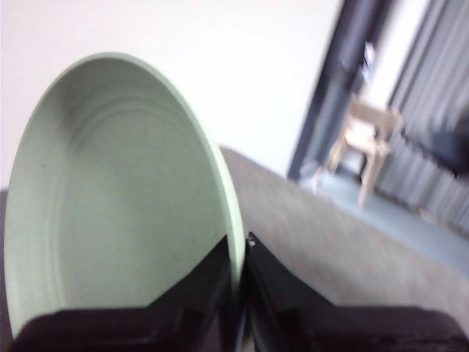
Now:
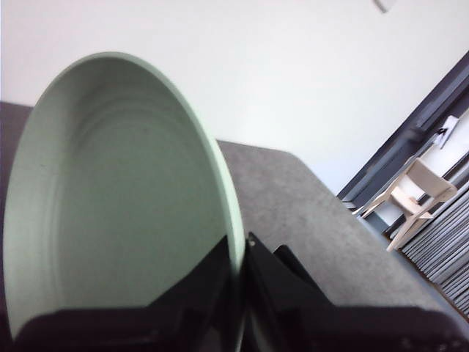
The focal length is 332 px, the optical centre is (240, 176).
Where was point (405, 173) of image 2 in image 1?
[350, 113]
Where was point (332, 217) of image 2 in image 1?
[269, 189]
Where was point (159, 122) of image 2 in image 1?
moved
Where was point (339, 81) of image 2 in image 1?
[233, 60]
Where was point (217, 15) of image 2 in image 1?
[68, 47]
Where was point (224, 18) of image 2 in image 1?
[77, 47]
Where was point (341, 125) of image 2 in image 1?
[256, 98]
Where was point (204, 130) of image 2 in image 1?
moved
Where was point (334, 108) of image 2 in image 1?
[241, 86]
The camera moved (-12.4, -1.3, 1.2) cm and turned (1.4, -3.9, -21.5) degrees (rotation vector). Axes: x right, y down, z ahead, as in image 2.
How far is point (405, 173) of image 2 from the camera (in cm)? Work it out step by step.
Match in image 1: (350, 113)
Lens distortion: small
Without the rotation = (350, 113) rotated by (-1.4, 3.9, 21.5) degrees = (389, 170)
Disparity in x = 389 − 405 = -16 px
Pixels from centre = 389 − 240 = 149 px
Depth = (focal length × move right − pixels from centre × move ahead) / disparity = (332 × (-12.4) − 149 × 1.2) / (-16) = (-4116.8 − 178.8) / (-16) = -4295.6 / (-16) = 268.5 cm
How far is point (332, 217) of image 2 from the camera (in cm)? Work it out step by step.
Match in image 1: (269, 189)
Lens distortion: small
Without the rotation = (269, 189) rotated by (-1.4, 3.9, 21.5) degrees = (283, 211)
Disparity in x = 283 − 332 = -49 px
Pixels from centre = 283 − 240 = 43 px
Depth = (focal length × move right − pixels from centre × move ahead) / disparity = (332 × (-12.4) − 43 × 1.2) / (-49) = (-4116.8 − 51.6) / (-49) = -4168.4 / (-49) = 85.1 cm
